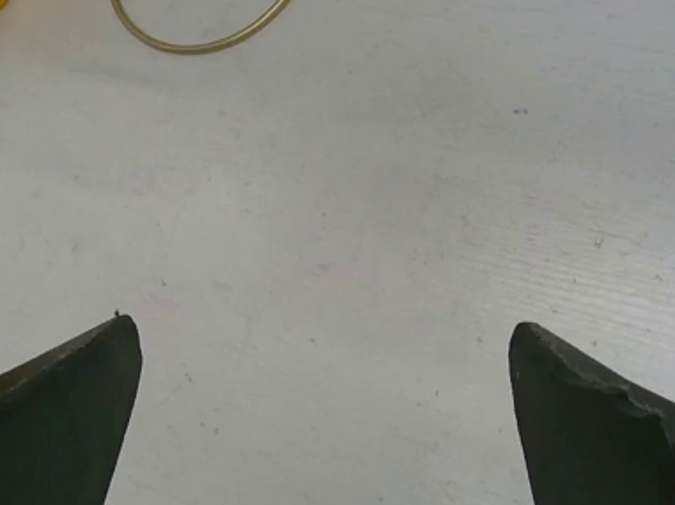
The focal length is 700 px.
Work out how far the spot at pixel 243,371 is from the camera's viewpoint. It's roughly 37.5cm from the lens.
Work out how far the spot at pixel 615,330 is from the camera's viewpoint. It's roughly 32.0cm from the lens.
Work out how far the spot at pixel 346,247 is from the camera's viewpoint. It's roughly 36.9cm from the lens.
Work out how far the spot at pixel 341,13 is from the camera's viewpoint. It's roughly 39.6cm from the lens.
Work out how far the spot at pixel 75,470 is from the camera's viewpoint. It's roughly 11.8cm from the lens.
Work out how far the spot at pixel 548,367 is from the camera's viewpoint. It's roughly 12.3cm from the lens.
